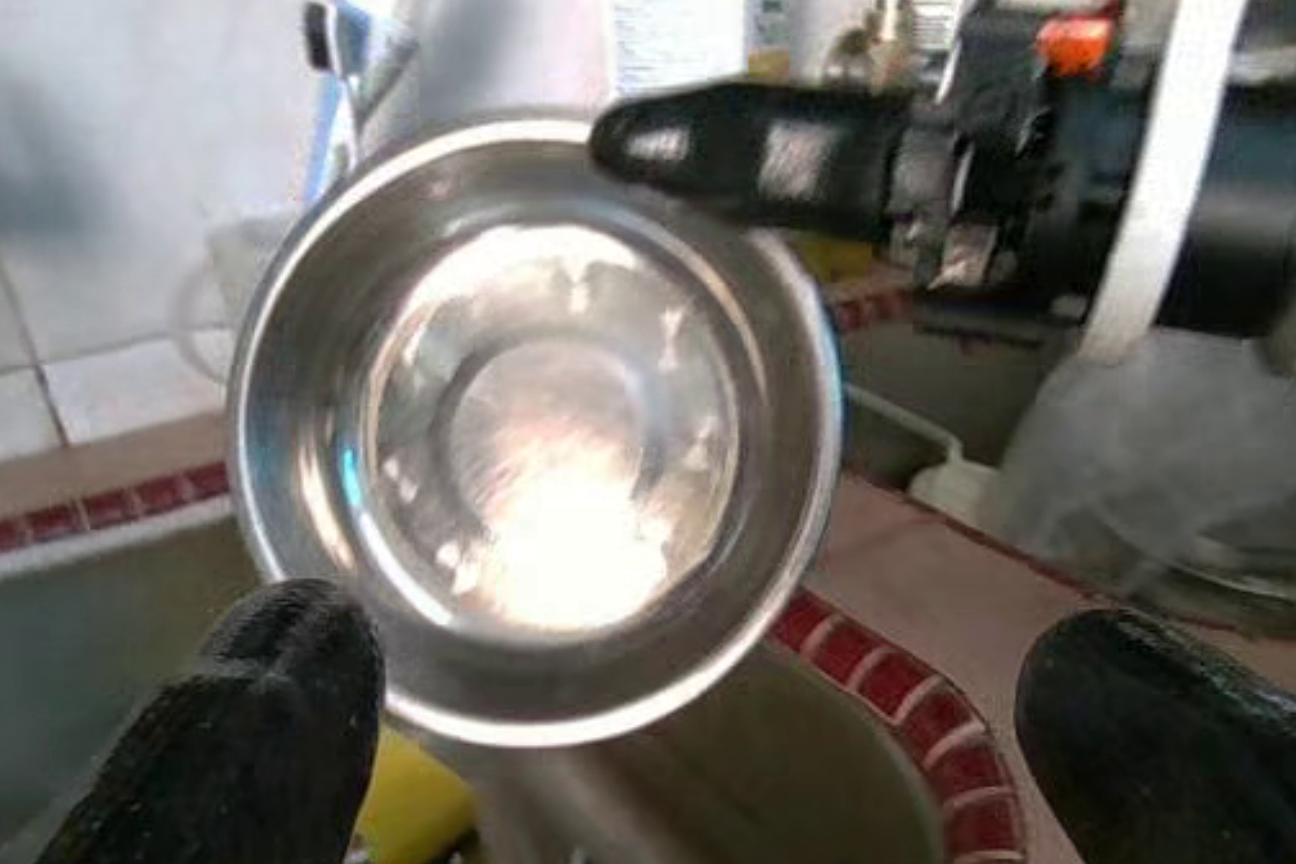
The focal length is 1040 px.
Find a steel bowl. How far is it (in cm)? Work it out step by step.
Pixel: (536, 397)
Edge pixels: (265, 280), (784, 600)
Apparent span = sqrt((784 - 265)^2 + (600 - 280)^2) = 610 px
Physical span: about 14.4 cm
Depth = focal length * physical span / apparent span = 1040 * 14.4 / 610 = 24.6 cm
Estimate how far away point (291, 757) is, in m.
0.078
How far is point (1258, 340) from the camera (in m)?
0.202
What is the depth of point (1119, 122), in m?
0.184
